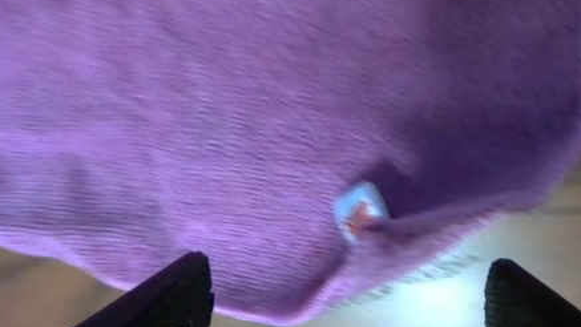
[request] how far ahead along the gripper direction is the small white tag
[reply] 4 centimeters
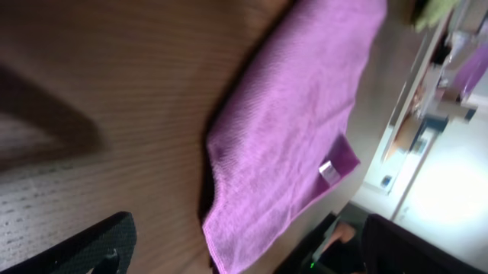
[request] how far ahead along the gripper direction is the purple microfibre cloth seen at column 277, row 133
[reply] 13 centimeters
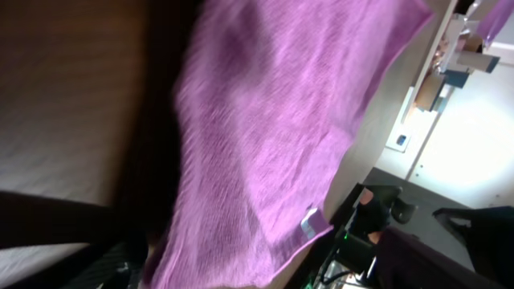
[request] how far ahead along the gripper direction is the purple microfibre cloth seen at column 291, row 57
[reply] 7 centimeters
